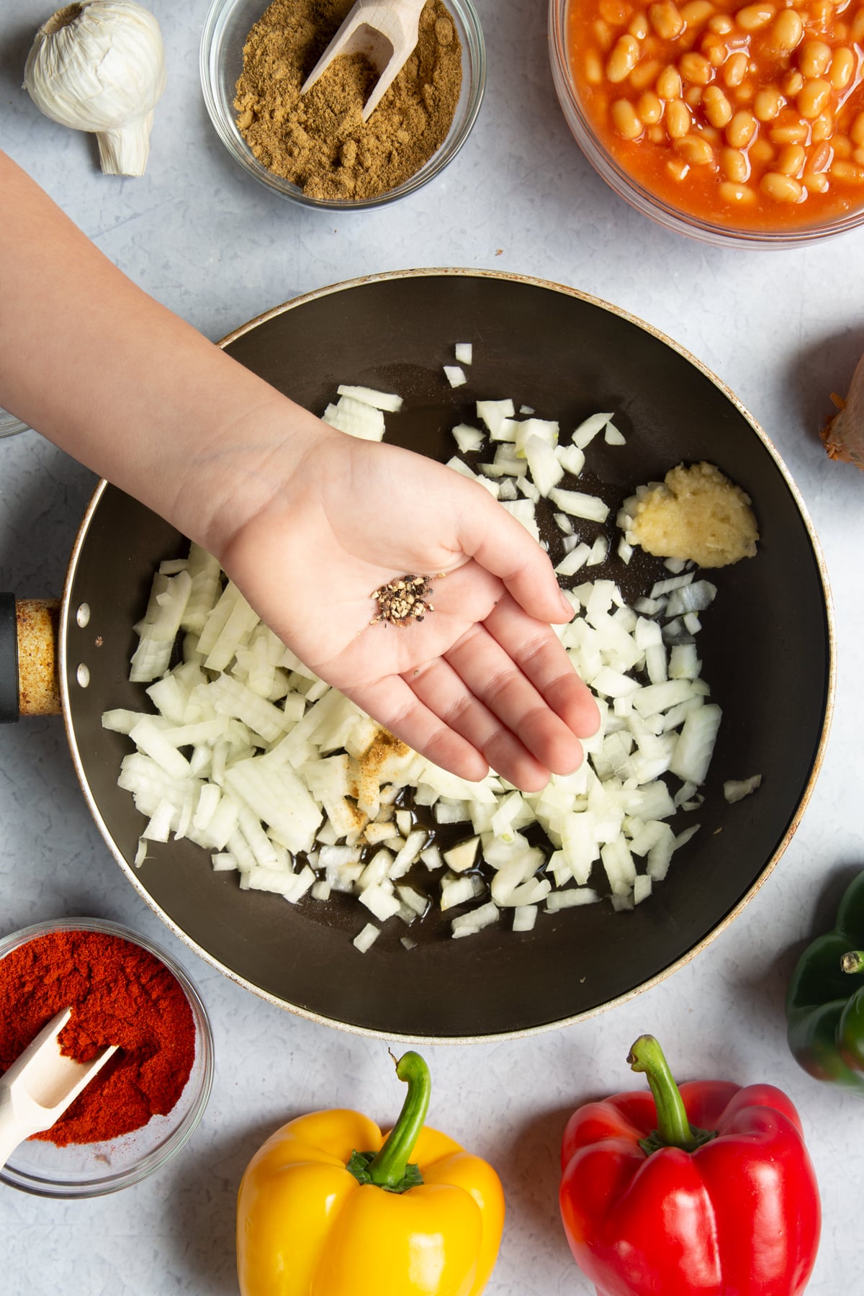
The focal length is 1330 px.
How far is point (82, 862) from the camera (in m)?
0.507
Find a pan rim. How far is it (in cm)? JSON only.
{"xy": [765, 870], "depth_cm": 48.7}
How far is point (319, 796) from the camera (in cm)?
49.4
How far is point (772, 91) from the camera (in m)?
0.475
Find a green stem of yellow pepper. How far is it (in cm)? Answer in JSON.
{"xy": [399, 1135], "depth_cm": 48.0}
